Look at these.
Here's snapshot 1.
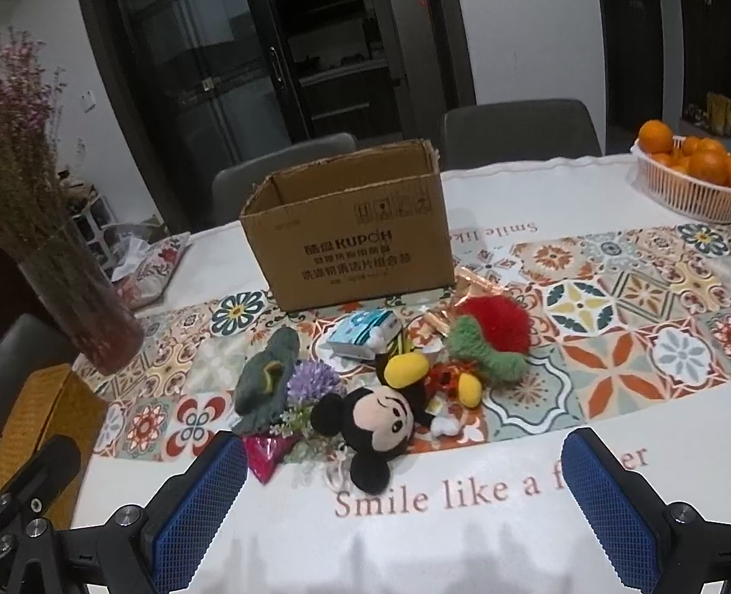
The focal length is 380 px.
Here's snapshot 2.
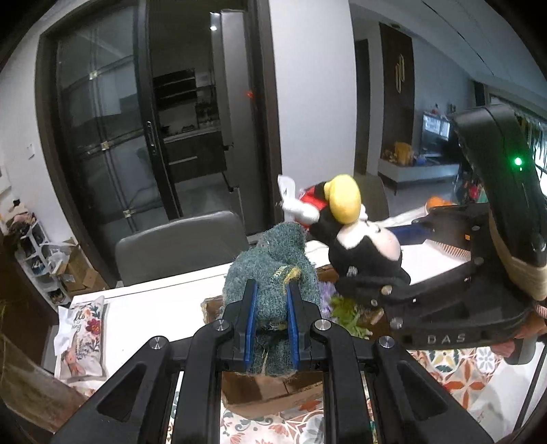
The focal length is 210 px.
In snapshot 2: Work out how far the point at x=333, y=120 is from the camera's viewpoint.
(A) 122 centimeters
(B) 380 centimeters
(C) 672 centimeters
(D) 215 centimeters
A

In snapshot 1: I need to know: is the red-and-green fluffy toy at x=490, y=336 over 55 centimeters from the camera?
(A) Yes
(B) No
B

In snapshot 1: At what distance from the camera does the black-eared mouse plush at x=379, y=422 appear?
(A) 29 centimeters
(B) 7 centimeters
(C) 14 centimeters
A

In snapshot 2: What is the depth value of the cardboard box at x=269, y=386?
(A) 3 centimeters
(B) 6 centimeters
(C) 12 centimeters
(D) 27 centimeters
D

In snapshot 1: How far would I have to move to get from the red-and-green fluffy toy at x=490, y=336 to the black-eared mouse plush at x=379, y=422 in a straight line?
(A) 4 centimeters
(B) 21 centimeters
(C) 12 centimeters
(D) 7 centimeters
C

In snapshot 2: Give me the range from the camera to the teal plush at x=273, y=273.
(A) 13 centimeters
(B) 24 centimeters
A

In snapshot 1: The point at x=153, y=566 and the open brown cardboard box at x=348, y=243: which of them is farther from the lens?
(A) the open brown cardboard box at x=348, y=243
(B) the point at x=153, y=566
A

